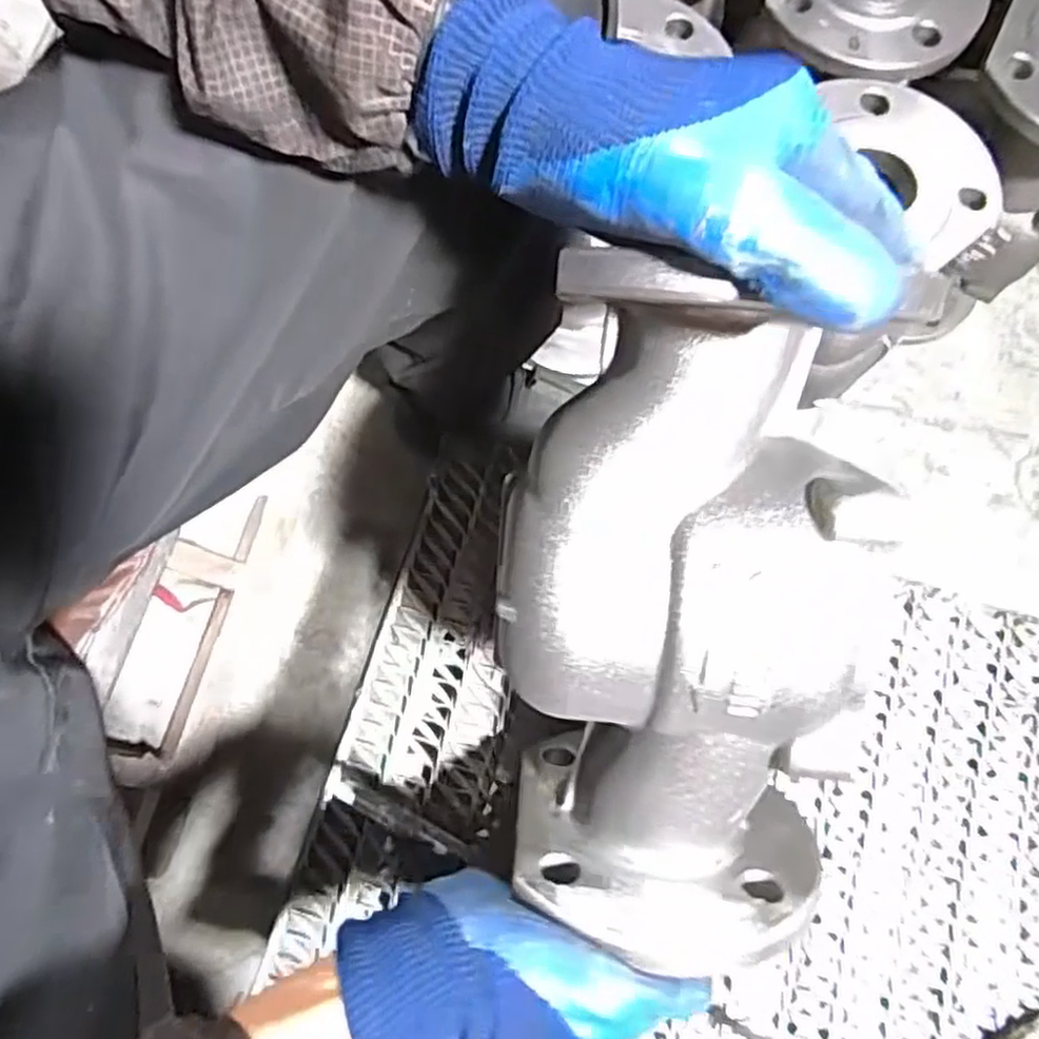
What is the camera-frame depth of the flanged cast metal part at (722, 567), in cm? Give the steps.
Opposite edges: (759, 302), (620, 957)
True size parallel to the image plane ≈ 29.1 cm
Apparent size = √((759 − 620)² + (957 − 302)²) = 670 px
Focal length ≈ 750 px
Depth = focal length × true size ÷ apparent size = 750 × 29.1 ÷ 670 = 32.6 cm
